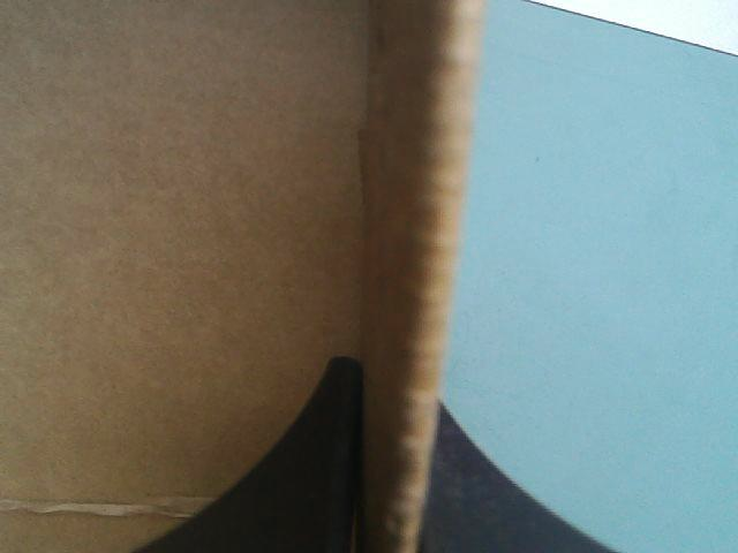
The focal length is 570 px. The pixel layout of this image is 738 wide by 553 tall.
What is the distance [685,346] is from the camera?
0.379 metres

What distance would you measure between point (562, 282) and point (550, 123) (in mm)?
122

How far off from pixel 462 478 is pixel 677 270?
37.8cm

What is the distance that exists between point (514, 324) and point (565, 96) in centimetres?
18.2

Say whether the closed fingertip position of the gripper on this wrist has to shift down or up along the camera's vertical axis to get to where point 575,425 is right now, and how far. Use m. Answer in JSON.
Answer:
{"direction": "down", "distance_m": 0.079}

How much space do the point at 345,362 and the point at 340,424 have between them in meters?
0.025

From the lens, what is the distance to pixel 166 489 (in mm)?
191

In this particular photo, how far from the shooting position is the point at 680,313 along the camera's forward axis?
0.386 meters

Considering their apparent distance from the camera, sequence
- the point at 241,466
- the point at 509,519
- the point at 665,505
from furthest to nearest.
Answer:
1. the point at 665,505
2. the point at 241,466
3. the point at 509,519

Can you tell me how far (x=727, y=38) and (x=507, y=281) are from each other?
0.274 metres

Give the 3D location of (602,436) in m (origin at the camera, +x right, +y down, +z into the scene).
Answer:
(0.147, 0.117, 0.360)

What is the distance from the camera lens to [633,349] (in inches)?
14.88

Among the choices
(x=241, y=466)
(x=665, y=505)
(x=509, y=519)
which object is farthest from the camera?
(x=665, y=505)

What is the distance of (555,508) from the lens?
1.137 ft

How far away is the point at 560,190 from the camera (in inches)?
16.18

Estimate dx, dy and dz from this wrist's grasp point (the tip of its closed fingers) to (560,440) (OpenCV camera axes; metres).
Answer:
(0.119, 0.087, 0.236)

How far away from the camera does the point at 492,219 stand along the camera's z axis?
40.3cm

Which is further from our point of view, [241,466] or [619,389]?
[619,389]

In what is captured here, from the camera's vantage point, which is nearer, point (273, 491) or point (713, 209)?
point (273, 491)

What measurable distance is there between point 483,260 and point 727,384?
0.173 metres

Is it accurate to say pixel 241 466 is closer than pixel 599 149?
Yes

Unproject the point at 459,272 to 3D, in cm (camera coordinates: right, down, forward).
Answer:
(6.3, 1.6, 39.1)

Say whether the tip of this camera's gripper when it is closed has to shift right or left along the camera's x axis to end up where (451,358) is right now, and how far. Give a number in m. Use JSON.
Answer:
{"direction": "right", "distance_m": 0.053}

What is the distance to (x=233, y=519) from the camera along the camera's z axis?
0.213 ft

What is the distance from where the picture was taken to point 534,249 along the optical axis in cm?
39.7

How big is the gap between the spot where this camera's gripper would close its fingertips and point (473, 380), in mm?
261

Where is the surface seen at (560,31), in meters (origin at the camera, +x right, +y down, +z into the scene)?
(0.152, -0.172, 0.451)
